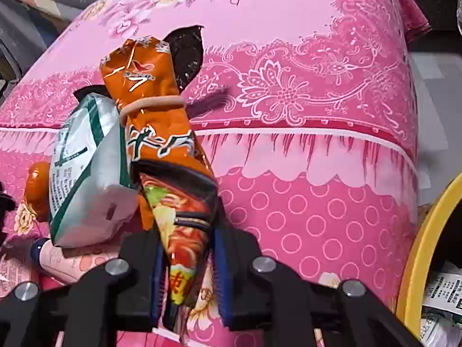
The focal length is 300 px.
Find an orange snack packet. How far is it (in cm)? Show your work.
Location: (164, 151)
Edge pixels: (142, 188), (211, 171)
Span in the image = √((211 - 142)² + (188 - 171)²) = 71 px
Real span ≈ 2.8 cm
Distance from the camera = focal length × real span / span in the image = 300 × 2.8 / 71 = 11.8 cm
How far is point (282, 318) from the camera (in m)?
0.057
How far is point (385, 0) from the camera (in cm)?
32.9
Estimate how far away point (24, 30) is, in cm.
181.7
